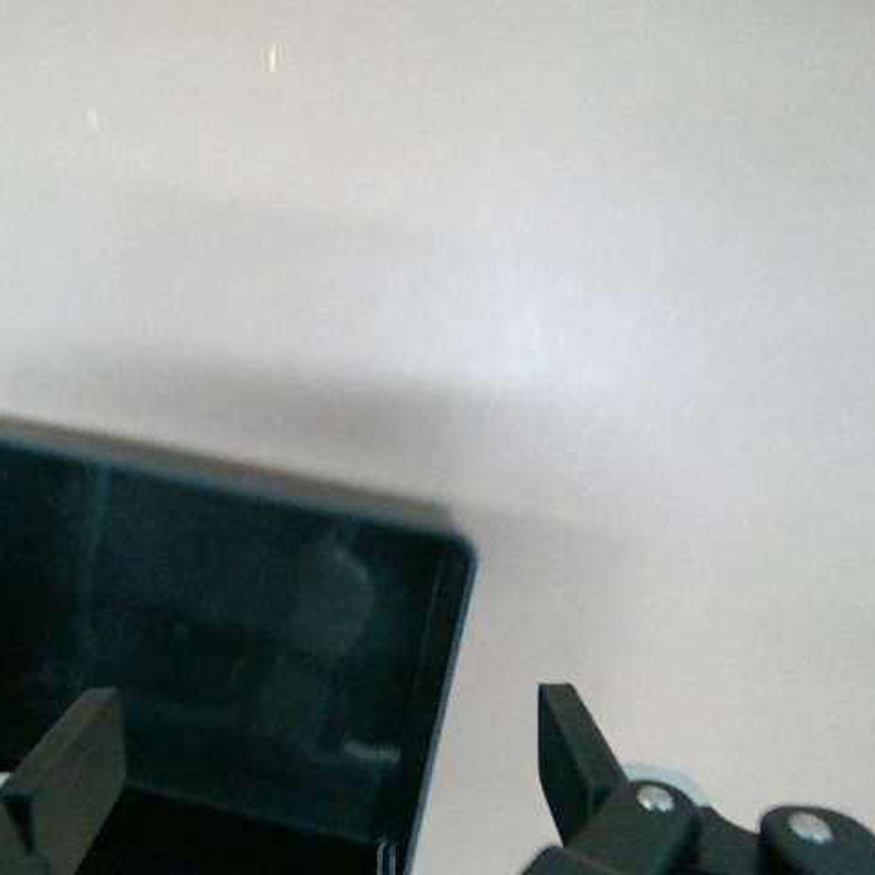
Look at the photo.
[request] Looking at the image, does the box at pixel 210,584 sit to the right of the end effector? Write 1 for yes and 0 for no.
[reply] 0
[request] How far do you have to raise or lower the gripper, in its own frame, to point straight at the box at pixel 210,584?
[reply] down by 6.4 cm
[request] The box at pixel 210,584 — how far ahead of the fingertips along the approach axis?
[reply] 27.9 cm
